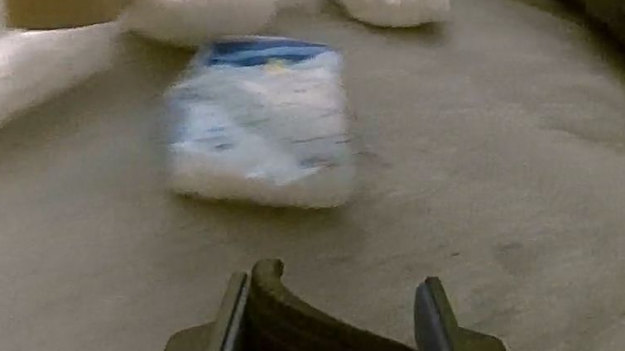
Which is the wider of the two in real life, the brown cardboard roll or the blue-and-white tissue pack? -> The blue-and-white tissue pack.
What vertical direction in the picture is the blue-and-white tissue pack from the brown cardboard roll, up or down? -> Down.
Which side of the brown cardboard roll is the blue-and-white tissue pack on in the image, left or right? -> Right.
